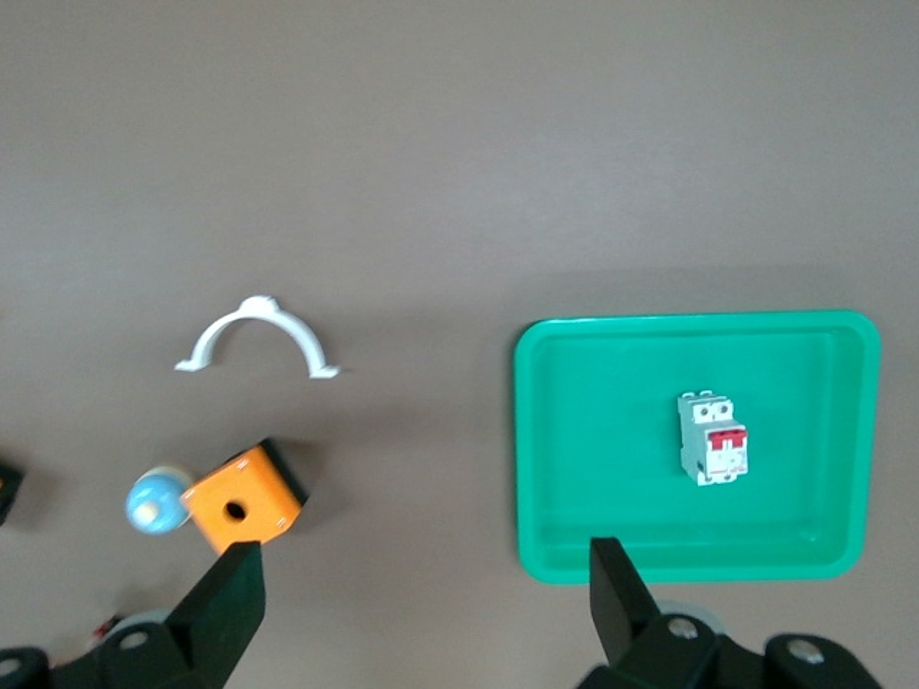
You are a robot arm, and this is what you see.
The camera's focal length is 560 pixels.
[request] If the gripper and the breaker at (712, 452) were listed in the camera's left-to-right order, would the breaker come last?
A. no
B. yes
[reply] B. yes
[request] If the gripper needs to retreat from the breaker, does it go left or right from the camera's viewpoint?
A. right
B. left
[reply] B. left
